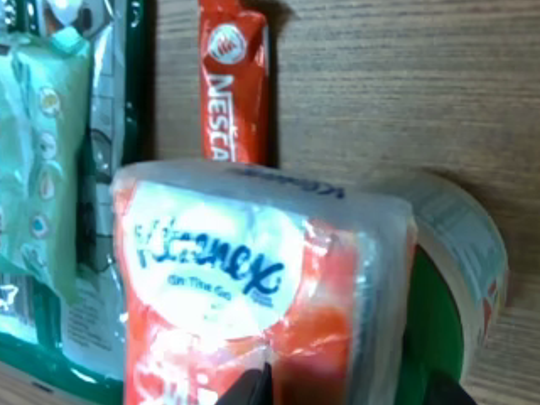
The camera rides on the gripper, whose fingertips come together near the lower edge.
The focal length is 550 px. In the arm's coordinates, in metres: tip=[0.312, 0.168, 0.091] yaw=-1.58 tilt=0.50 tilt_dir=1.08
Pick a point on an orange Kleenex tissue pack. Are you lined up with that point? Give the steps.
Orange Kleenex tissue pack: at (264, 255)
Where the gripper would land: (345, 395)
Error right in the image ≈ -0.012 m
Error up in the image ≈ 0.025 m
Image right, in the arm's axes = (cos(yaw), sin(yaw)) = (cos(-1.58), sin(-1.58)) = (-0.009, -1.000)
Image up, in the arm's axes = (-sin(yaw), cos(yaw)) = (1.000, -0.009)
Move = error right · image right + error up · image up = -0.012 · (-0.009, -1.000) + 0.025 · (1.000, -0.009) = (0.025, 0.012) m
Target = tip + move = (0.312, 0.168) + (0.025, 0.012) = (0.337, 0.180) m
Length of the move = √(0.025² + 0.012²) = 0.028 m
Lined up (within 0.02 m)? 0.028 ≥ 0.02, so no
